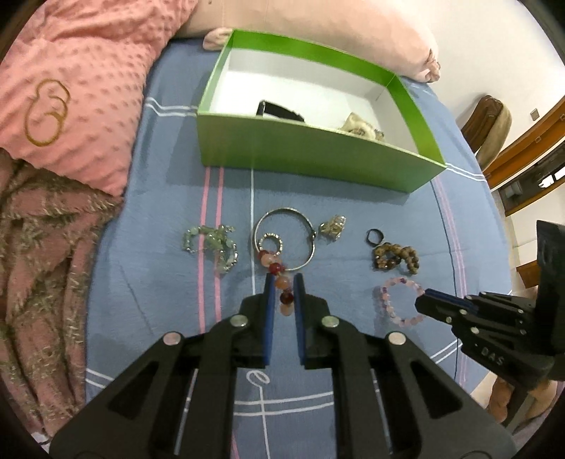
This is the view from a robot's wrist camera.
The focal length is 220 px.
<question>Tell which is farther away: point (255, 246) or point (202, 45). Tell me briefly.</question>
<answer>Of point (255, 246) and point (202, 45), the camera is farther from point (202, 45).</answer>
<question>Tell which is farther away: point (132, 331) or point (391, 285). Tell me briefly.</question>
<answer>Of point (132, 331) and point (391, 285), the camera is farther from point (391, 285).</answer>
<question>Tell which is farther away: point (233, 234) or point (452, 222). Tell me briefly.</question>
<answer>Of point (233, 234) and point (452, 222), the camera is farther from point (452, 222).</answer>
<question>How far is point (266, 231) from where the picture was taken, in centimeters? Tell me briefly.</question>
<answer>Measured from the camera, point (266, 231) is 19.9 cm away.</answer>
